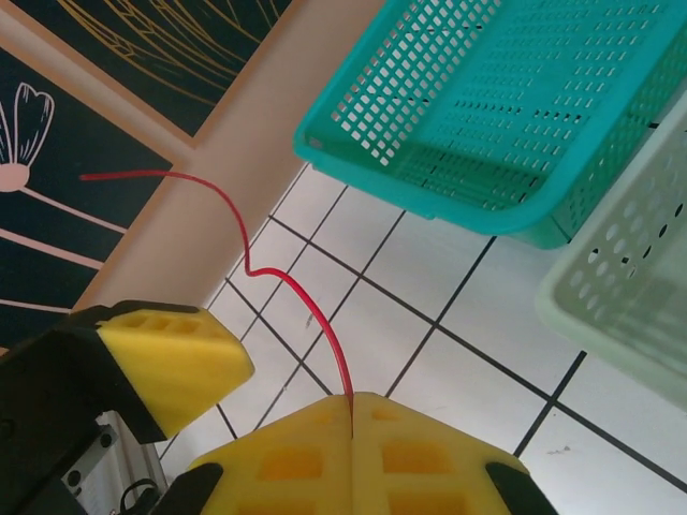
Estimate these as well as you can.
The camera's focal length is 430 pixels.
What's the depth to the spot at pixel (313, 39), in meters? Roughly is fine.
~0.58 m
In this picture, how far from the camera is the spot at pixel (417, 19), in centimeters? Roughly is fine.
~40 cm
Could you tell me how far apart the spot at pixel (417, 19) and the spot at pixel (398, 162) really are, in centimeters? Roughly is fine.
~13 cm
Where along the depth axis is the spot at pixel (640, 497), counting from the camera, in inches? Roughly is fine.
~8 in
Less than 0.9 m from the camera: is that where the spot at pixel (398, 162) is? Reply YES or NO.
YES
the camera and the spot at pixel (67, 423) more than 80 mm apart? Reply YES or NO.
YES
